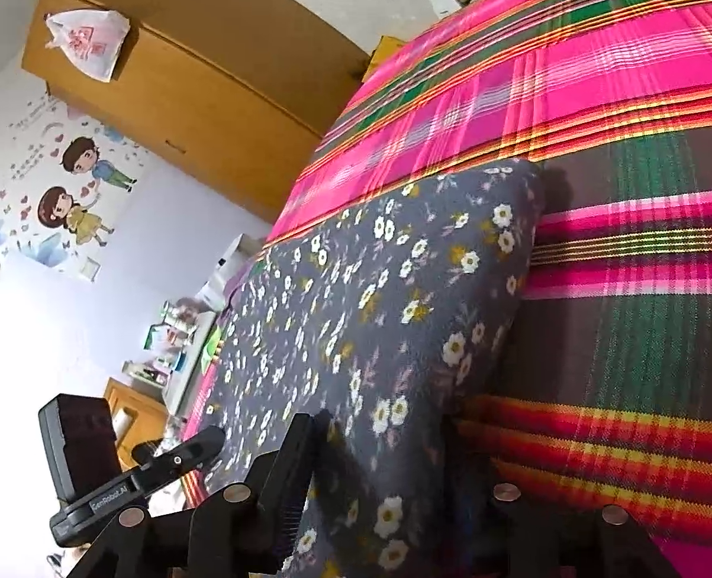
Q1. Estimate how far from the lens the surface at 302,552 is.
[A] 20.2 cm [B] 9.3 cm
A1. B

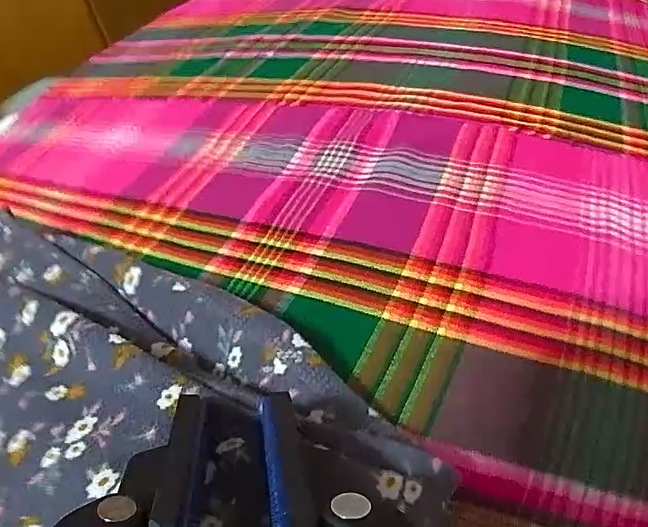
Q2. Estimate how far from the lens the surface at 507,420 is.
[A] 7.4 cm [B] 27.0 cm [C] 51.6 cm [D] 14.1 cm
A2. D

